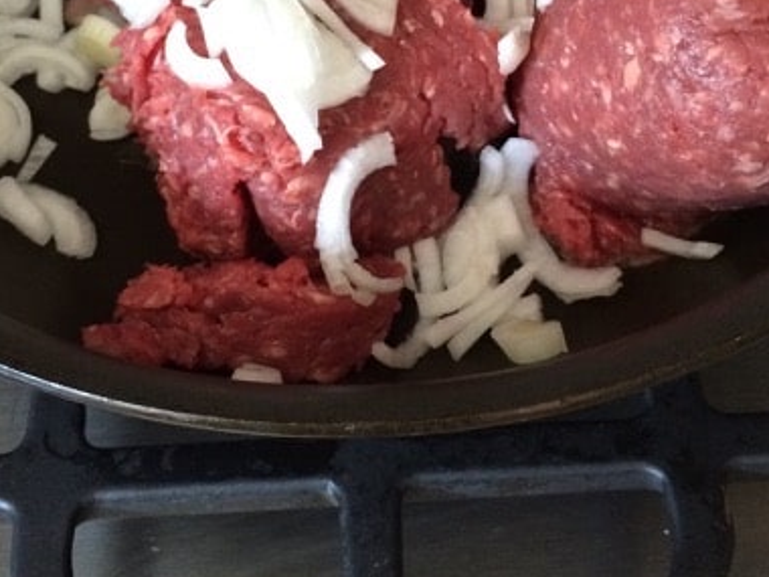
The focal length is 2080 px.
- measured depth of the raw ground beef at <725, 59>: 46.8 cm
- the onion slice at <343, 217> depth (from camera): 49.6 cm
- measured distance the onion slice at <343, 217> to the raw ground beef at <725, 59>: 9.8 cm
